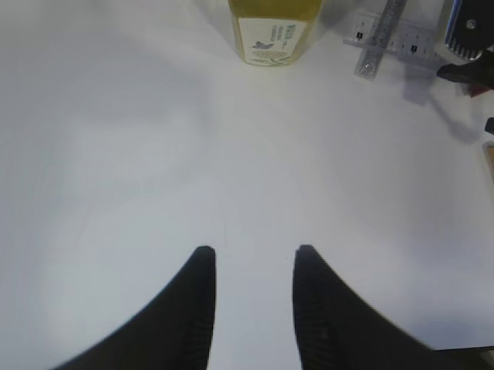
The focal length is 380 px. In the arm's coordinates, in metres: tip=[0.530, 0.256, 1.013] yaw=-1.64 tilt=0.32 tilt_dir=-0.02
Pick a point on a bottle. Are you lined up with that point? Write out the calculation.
Bottle: at (274, 31)
Spot straight below the gripper: (254, 193)
Error right in the image ≈ 0.012 m
Error up in the image ≈ 0.121 m
Image right, in the arm's axes = (cos(yaw), sin(yaw)) = (cos(-1.64), sin(-1.64)) = (-0.069, -0.998)
Image up, in the arm's axes = (-sin(yaw), cos(yaw)) = (0.998, -0.069)
Move = error right * image right + error up * image up = 0.012 * (-0.069, -0.998) + 0.121 * (0.998, -0.069) = (0.120, -0.020) m
Target = tip + move = (0.530, 0.256) + (0.120, -0.020) = (0.650, 0.236) m
Distance to move = sqrt(0.120^2 + (-0.020)^2) = 0.122 m
Lined up (within 0.02 m)? 0.122 >= 0.02, so no
